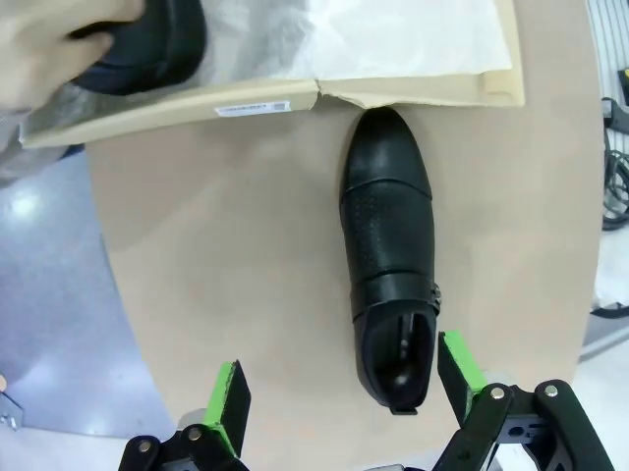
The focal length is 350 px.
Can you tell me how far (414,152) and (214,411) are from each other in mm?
267

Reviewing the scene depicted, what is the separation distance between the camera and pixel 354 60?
0.647ft

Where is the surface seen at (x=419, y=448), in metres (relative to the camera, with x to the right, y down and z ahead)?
(0.143, 0.286, 0.456)

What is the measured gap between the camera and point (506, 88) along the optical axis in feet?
0.934

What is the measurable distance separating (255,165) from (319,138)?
64 mm

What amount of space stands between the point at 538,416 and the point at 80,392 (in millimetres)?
1921

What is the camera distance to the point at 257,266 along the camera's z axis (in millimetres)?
342

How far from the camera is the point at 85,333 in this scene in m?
1.280

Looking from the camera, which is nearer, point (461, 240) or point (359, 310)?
point (359, 310)

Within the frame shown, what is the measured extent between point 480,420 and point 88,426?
2.076m

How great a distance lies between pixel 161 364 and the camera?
367 millimetres

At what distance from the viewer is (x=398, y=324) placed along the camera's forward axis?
29.2 centimetres

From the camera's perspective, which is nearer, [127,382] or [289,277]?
[289,277]

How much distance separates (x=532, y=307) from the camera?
1.299 feet

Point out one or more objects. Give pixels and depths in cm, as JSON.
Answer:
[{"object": "loose shoe", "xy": [387, 236], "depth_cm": 28.9}]

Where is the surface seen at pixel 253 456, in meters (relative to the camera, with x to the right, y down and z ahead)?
(-0.095, 0.278, 0.428)

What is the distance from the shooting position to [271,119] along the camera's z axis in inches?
11.82

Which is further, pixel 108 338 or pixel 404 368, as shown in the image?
pixel 108 338
